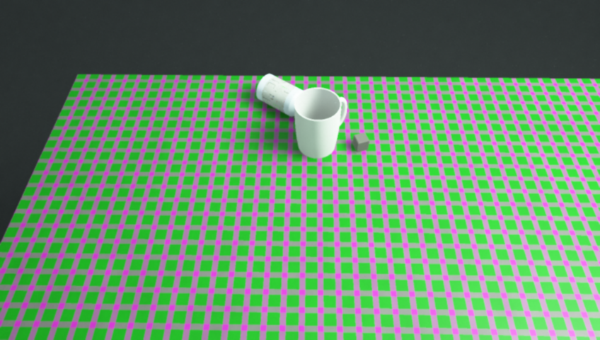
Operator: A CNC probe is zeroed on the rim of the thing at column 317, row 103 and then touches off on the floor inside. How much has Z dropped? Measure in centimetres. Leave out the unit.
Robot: 11
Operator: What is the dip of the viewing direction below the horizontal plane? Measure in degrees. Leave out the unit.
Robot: 52
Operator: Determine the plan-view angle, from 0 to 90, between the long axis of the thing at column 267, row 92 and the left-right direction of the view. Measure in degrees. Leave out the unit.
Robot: 37
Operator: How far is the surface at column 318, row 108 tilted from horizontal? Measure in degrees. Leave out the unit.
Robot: 88
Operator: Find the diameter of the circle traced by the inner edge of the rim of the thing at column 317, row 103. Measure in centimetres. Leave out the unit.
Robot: 9
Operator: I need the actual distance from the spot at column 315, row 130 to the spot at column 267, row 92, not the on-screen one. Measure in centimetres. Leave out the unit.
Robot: 18
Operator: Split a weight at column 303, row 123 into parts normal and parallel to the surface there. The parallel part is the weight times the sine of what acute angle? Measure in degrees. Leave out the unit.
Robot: 89
